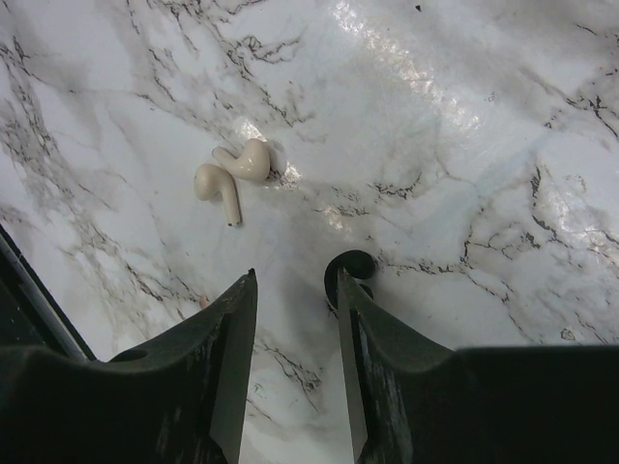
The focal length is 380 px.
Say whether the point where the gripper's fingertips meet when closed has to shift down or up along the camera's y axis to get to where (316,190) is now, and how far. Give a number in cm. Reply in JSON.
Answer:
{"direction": "up", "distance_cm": 3.8}

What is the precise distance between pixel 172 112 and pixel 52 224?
0.12m

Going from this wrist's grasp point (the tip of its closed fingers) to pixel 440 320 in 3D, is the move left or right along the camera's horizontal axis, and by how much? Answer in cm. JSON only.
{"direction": "right", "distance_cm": 5.8}

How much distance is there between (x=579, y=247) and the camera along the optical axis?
0.13 metres

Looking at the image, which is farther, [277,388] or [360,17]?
[277,388]

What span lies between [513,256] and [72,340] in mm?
262

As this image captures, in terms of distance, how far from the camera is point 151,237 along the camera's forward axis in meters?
0.20

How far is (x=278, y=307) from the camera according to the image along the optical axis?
182 millimetres

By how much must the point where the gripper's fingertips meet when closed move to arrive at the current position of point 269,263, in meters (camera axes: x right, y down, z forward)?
(-0.014, -0.006, 0.031)

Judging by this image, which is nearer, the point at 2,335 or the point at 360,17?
the point at 360,17

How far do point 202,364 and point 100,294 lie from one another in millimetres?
182

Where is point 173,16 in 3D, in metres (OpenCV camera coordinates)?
(-0.066, -0.104, 0.180)

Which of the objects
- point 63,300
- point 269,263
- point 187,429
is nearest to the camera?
point 187,429

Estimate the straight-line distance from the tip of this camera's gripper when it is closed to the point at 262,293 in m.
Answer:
0.04

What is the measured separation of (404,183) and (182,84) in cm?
11.7

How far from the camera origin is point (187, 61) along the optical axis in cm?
18.1

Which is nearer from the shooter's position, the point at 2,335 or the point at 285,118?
the point at 285,118

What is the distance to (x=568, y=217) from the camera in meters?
0.13

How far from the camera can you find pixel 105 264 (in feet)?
0.72

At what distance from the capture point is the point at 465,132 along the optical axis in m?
0.14

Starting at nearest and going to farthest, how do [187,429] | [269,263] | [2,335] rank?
[187,429]
[269,263]
[2,335]

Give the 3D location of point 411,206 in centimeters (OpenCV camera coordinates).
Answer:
(4.0, -1.1, 15.2)

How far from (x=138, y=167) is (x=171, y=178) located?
2.2 cm

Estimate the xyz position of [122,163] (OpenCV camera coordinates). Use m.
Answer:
(-0.103, -0.038, 0.205)

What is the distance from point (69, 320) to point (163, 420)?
0.749 ft

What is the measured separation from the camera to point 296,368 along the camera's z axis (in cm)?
18.3

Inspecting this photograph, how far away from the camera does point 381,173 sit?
0.15 meters
